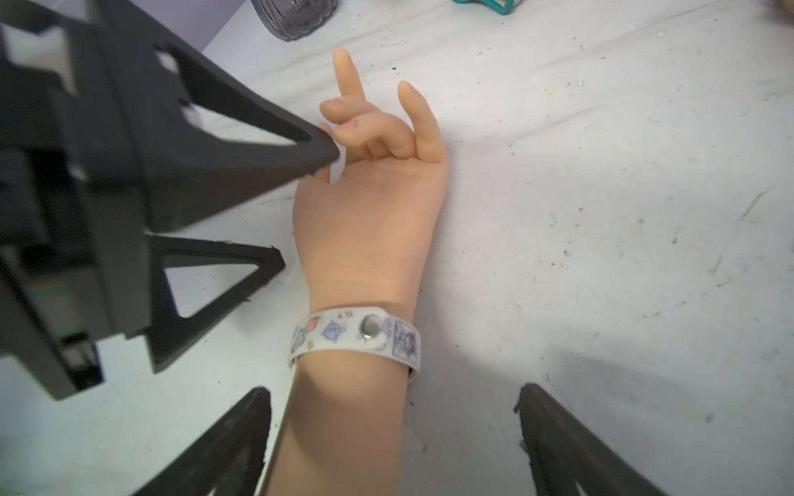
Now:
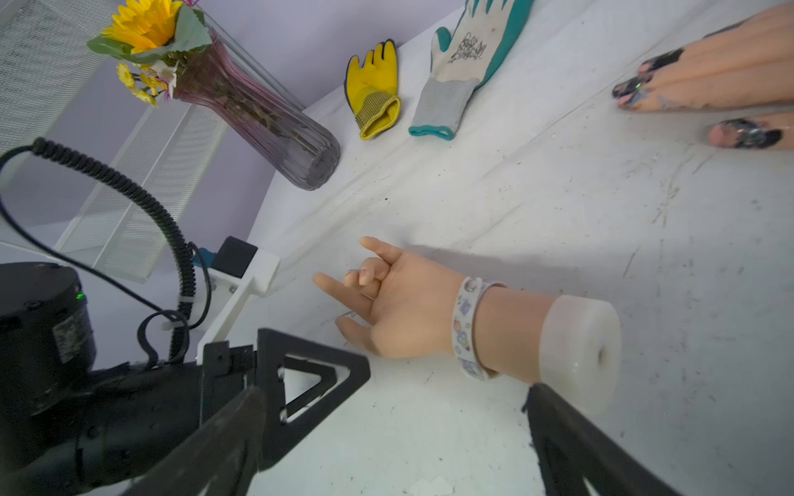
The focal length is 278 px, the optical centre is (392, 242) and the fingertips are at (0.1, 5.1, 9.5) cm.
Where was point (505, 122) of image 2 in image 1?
[592, 7]
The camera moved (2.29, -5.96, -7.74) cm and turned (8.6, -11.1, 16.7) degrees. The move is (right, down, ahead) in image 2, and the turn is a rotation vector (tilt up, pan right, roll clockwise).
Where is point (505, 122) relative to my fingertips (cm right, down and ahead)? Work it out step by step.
In image 1: (592, 7)
Lens distortion: small
Corrected for the turn = (592, 7) rotated by (-8.6, 11.1, -16.7) degrees = (575, -8)
Parallax in y = -8 - 122 = -130 px
Pixels from centre = -8 - 242 = -250 px
Depth = (focal length × move down - pixels from centre × move ahead) / parallax = (278 × (-5.96) - (-250) × (-7.74)) / (-130) = (-1656.88 - 1935) / (-130) = -3591.88 / (-130) = 27.6 cm
Right of the camera ≈ 11.3 cm
Down from the camera ≈ -11.1 cm
Offset = (right, down, depth) - fingertips = (11.3, -11.1, 27.6) - (0.1, 5.1, 9.5) = (11.2, -16.2, 18.1) cm
Between the fingers? no
